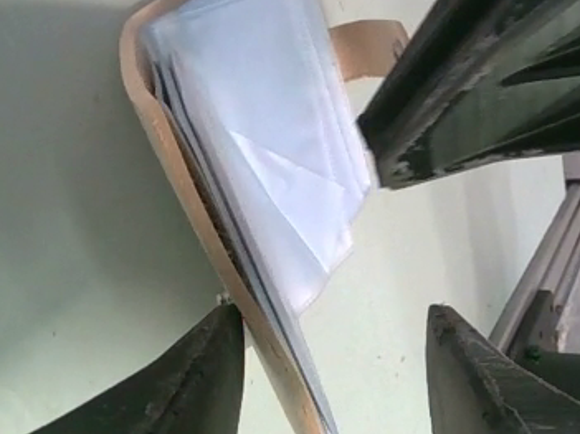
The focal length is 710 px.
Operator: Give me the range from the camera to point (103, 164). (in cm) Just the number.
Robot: 17.1
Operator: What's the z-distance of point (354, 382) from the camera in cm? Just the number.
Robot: 27.5
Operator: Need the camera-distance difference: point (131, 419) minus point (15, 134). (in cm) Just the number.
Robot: -6.4
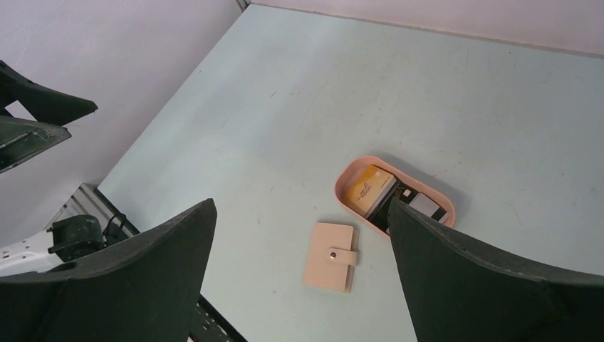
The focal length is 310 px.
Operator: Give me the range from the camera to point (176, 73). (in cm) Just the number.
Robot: 92.8
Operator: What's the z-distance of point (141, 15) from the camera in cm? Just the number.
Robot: 79.2
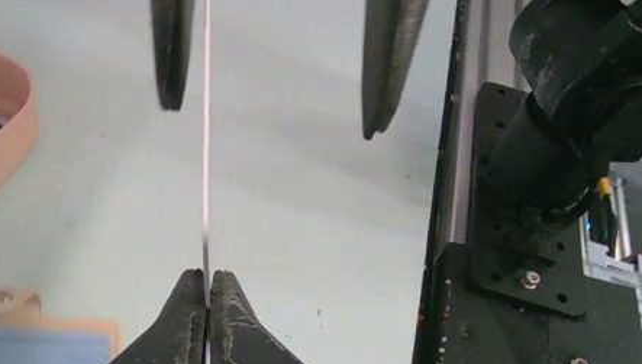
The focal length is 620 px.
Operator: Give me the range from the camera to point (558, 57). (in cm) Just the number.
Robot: 35.8
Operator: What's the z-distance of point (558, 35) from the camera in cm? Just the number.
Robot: 36.1
